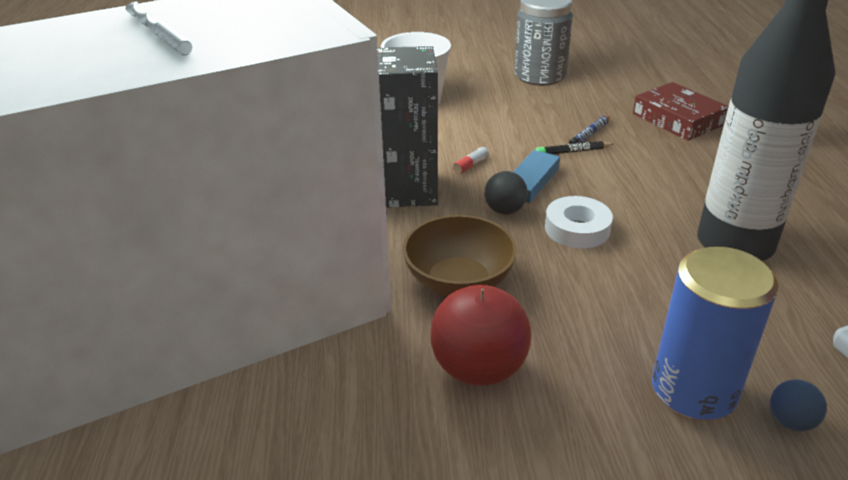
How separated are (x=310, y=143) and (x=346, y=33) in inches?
3.21

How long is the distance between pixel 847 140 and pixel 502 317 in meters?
0.607

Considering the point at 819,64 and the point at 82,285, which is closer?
the point at 82,285

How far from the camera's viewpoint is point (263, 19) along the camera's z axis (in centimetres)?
54.8

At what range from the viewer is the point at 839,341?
61.6 centimetres

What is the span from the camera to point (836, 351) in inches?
24.54

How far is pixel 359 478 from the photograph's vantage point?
0.529 m

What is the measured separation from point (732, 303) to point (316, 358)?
32.9cm

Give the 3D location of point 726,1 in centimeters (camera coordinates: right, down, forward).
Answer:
(53.8, -42.4, 131.9)

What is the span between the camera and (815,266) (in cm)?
71.5

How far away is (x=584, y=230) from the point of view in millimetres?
735

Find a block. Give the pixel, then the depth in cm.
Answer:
[537,171], 83.0 cm

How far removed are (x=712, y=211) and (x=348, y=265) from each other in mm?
360

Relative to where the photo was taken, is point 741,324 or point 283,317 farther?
point 283,317

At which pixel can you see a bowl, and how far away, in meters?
[459, 253], 0.728 meters

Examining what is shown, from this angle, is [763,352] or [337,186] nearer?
[337,186]

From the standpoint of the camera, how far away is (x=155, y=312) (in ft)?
1.800

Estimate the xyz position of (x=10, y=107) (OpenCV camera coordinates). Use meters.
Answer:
(-0.243, -0.078, 0.436)

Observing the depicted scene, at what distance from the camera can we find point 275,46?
50.6 centimetres
